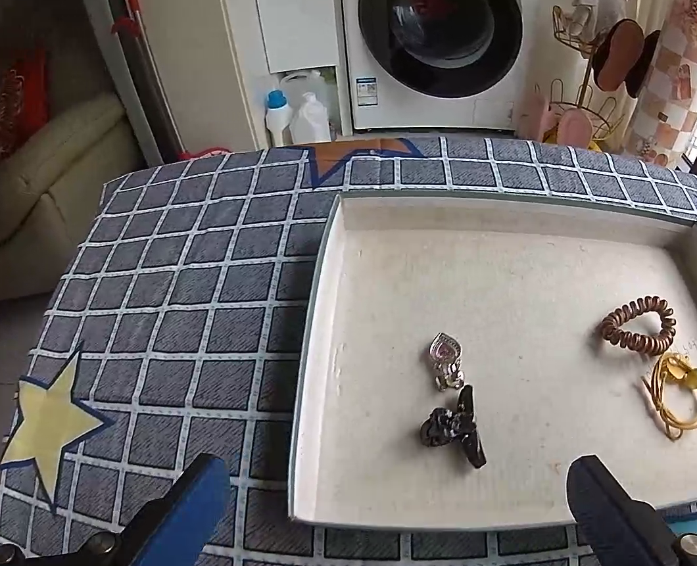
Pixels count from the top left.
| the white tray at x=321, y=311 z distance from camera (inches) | 9.1 |
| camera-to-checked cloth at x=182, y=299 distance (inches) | 11.0 |
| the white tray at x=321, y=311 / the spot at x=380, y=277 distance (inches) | 2.1 |
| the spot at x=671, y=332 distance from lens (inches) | 7.8 |
